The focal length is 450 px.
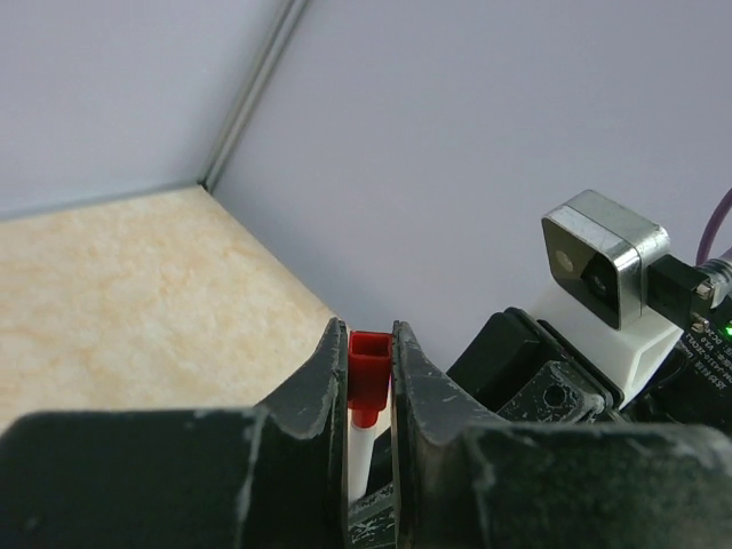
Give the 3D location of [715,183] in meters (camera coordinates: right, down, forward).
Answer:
(0.449, -0.120, 0.577)

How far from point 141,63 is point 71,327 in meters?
0.353

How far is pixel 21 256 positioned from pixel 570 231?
0.618 meters

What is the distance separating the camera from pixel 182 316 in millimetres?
612

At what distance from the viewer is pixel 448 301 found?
2.541 ft

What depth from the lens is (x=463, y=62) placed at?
656mm

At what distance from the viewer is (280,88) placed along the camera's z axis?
785mm

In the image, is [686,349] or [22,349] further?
[22,349]

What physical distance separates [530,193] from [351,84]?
1.110 feet

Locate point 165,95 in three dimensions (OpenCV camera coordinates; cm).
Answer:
(-30.8, -26.8, 66.0)

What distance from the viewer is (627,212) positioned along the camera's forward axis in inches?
6.38

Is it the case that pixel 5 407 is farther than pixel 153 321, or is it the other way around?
pixel 153 321

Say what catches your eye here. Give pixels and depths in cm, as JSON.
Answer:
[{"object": "red pen cap", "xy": [368, 371], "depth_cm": 12.9}]

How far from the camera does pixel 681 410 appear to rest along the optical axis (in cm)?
20.0

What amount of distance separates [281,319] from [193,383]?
19.9cm

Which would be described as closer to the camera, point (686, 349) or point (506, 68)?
point (686, 349)

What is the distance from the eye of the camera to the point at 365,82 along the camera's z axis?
28.45 inches

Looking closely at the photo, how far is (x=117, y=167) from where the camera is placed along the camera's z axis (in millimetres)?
685
